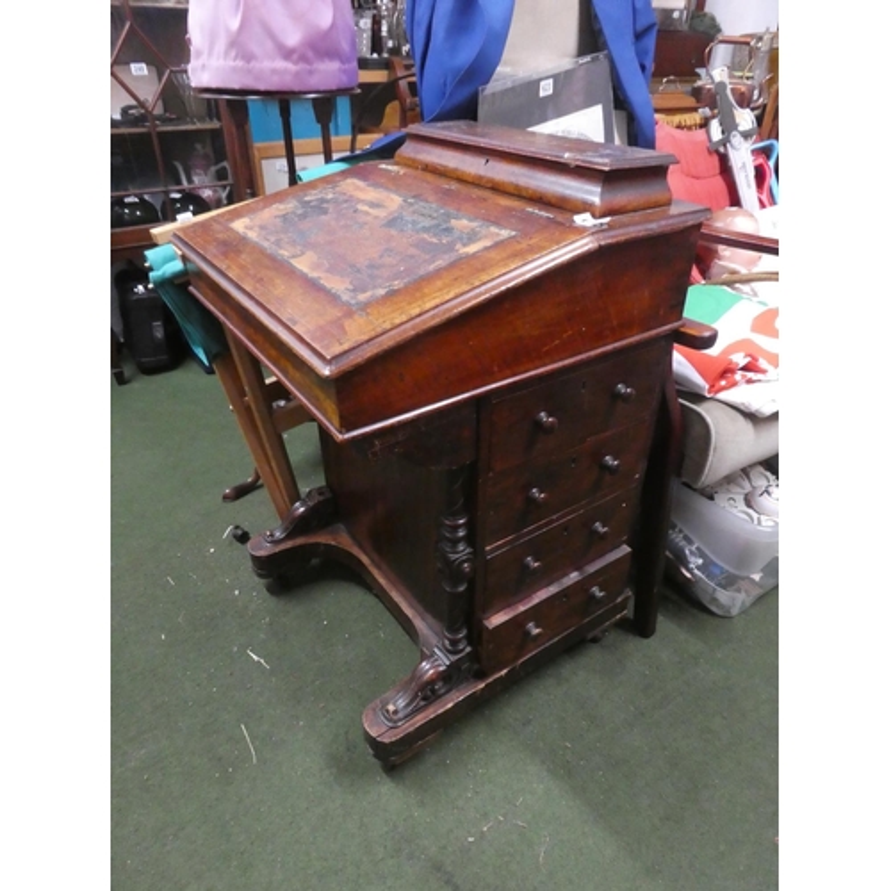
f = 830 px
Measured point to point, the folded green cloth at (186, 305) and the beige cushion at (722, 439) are 3 ft apart.
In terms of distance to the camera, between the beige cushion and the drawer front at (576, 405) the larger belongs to the beige cushion.
